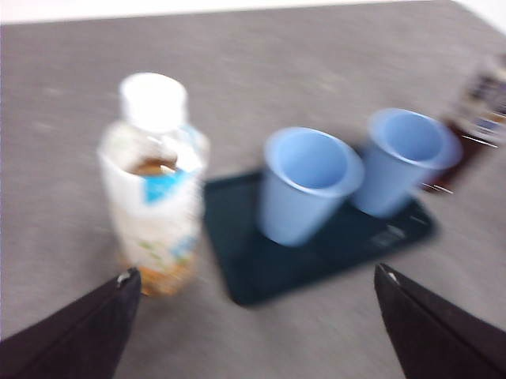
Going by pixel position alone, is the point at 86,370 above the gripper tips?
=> No
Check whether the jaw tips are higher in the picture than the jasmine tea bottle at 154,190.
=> No
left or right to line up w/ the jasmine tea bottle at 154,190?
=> Left
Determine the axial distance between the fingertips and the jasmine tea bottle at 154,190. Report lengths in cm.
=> Approximately 9.6 centimetres
